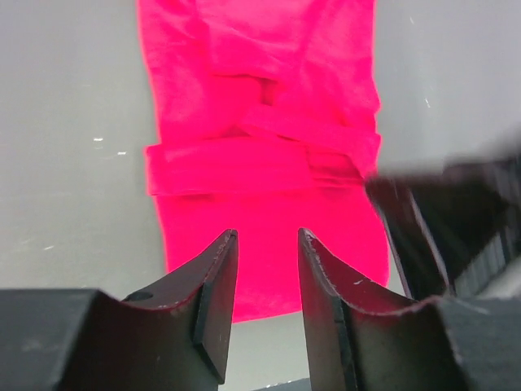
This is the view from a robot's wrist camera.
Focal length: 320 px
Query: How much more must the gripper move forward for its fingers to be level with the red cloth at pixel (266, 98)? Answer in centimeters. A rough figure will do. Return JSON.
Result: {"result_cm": 15}
